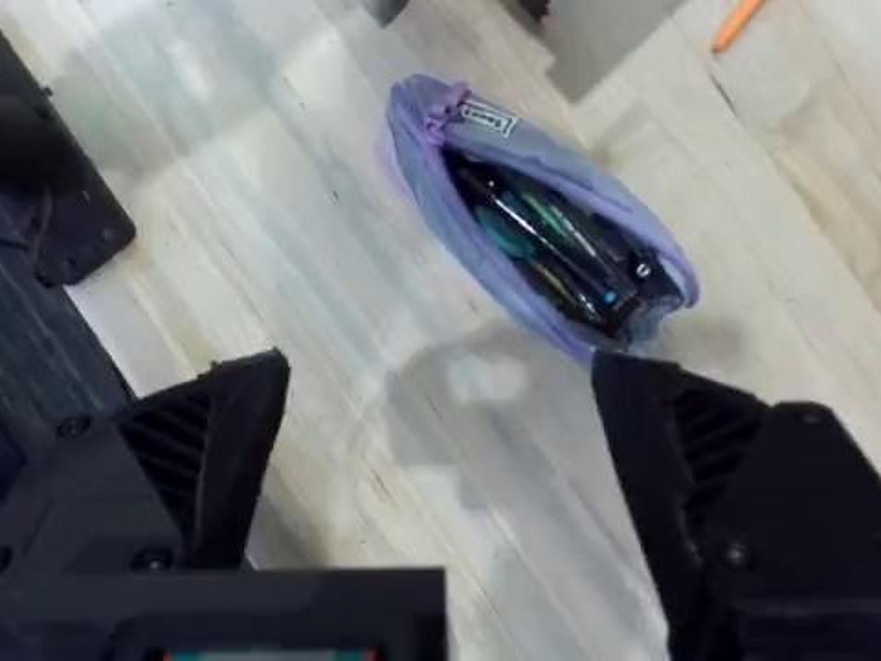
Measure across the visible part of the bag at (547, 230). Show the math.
Actual size ~ 21.0 cm
Opposite edges: (400, 83), (650, 333)
Size in pixels = sqrt((650 - 400)**2 + (333 - 83)**2) = 354 px
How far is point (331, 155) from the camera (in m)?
0.463
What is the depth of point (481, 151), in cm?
35.9
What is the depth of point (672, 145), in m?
0.437
